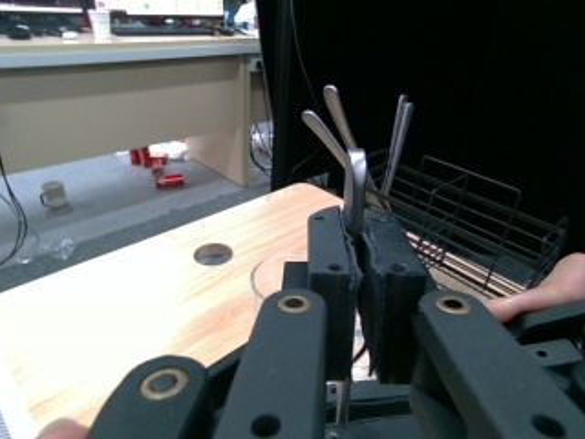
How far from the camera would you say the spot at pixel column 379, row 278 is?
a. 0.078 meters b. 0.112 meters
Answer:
a
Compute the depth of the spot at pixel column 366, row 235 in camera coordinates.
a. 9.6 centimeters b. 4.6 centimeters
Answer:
a
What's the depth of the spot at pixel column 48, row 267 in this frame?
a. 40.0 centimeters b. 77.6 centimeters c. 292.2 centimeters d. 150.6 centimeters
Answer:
d
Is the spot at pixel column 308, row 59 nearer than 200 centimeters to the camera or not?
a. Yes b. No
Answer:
a
